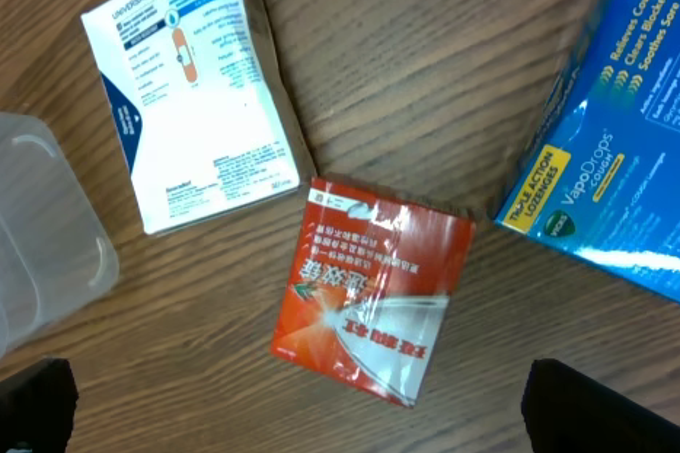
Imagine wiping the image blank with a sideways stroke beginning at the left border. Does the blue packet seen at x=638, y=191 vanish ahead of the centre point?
no
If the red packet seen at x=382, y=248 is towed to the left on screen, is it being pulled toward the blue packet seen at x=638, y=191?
no
